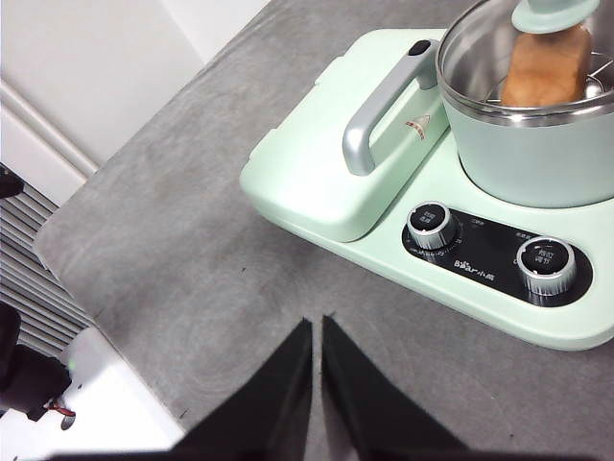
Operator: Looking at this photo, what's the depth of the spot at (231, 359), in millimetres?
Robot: 423 millimetres
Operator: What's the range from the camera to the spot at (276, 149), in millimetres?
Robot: 447 millimetres
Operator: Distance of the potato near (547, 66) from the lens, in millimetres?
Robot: 281 millimetres
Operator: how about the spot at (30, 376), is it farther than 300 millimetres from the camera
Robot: yes
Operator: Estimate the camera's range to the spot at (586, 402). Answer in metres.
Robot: 0.280 metres
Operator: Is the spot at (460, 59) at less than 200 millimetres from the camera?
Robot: no
